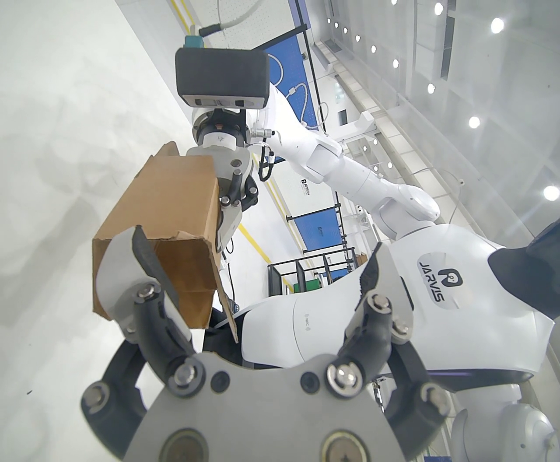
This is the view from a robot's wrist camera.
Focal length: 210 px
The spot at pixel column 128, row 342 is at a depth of 8.0 cm.
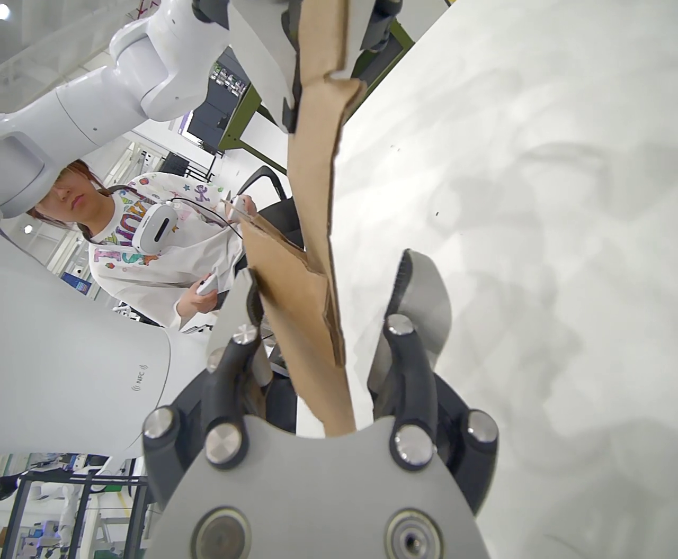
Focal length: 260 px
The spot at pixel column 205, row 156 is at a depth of 470.1 cm.
